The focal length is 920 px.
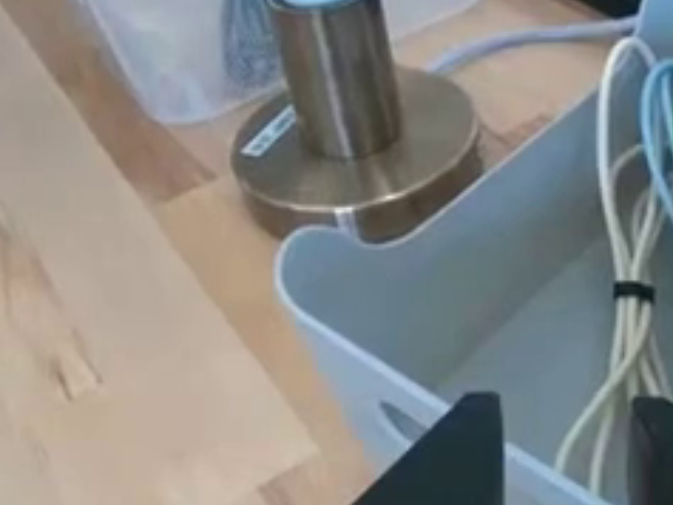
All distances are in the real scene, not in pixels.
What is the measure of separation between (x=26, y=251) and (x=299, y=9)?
146mm

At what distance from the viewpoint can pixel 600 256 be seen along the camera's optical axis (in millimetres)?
302

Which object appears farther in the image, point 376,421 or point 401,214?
point 401,214

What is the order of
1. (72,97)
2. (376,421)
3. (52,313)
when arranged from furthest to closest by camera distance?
(72,97)
(52,313)
(376,421)

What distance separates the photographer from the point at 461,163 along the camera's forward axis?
0.339 metres

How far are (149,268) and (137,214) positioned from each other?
34mm

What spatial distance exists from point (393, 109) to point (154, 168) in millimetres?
112

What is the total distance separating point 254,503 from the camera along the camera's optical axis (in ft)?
0.867

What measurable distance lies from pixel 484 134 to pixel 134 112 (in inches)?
6.46

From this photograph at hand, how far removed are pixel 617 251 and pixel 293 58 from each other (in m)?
0.129

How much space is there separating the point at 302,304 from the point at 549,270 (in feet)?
0.349

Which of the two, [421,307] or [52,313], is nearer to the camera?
[421,307]

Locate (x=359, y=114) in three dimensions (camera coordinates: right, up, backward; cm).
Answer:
(0.9, 4.9, -33.6)

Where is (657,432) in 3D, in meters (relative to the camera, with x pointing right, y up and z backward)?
(0.032, -0.018, -0.090)

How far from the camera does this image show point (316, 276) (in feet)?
0.730

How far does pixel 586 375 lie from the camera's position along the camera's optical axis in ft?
0.883

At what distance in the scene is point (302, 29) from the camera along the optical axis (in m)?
0.315

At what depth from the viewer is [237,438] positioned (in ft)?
0.930

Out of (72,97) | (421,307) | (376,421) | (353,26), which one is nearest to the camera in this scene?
(376,421)

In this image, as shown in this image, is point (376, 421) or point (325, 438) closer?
point (376, 421)

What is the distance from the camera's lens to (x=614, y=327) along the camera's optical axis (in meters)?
0.260

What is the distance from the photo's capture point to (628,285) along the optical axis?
0.856ft

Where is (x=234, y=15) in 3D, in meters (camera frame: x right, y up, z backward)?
(-0.040, 0.098, -0.396)
